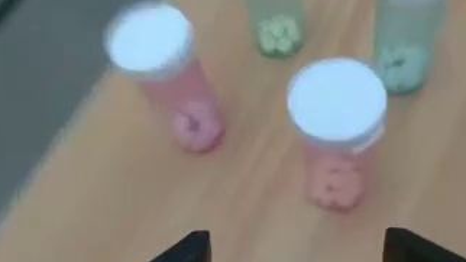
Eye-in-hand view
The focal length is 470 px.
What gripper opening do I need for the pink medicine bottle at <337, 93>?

2.2 cm

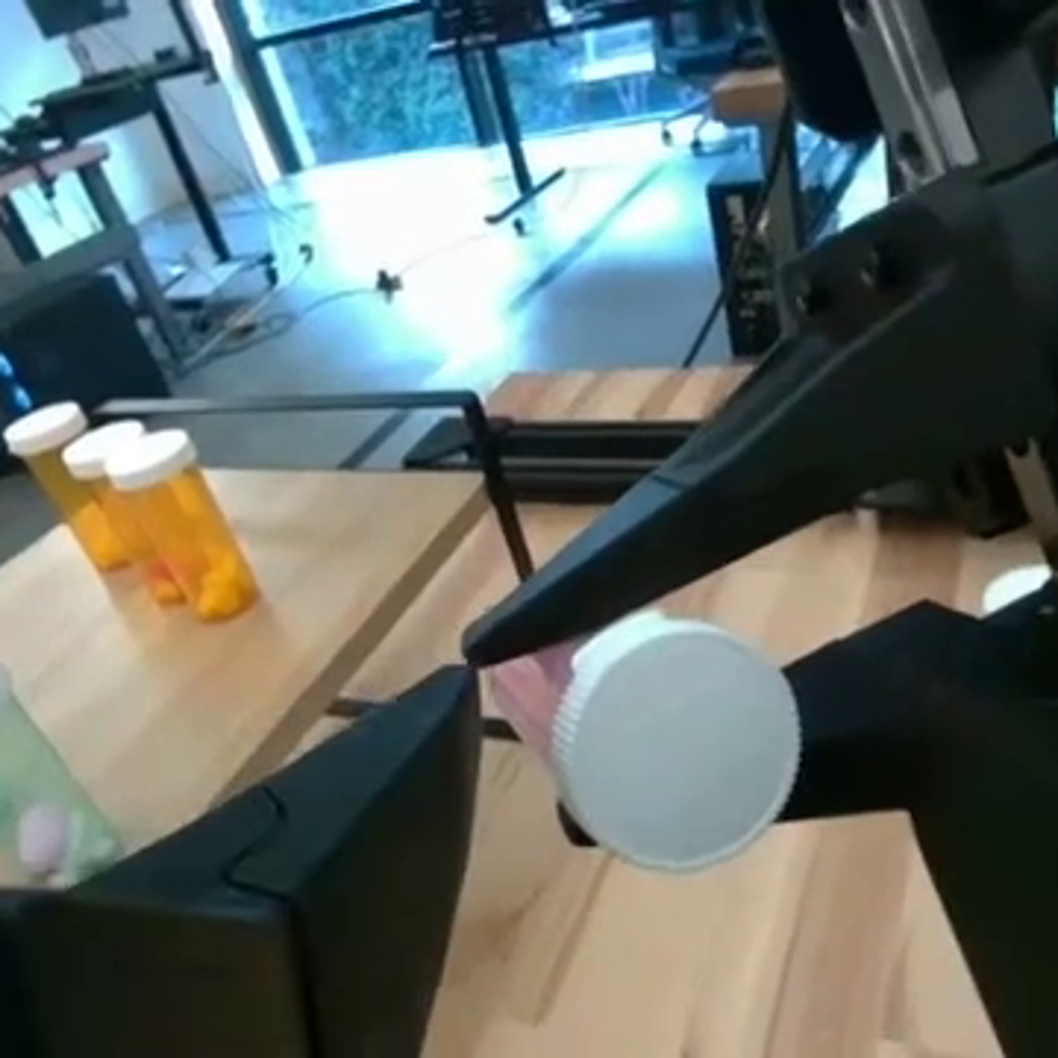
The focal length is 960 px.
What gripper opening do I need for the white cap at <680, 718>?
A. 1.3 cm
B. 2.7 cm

B

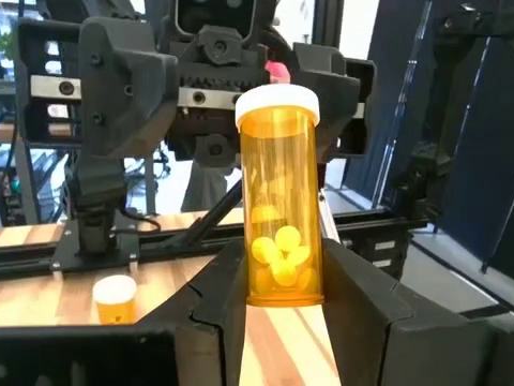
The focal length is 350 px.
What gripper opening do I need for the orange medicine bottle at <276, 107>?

2.1 cm

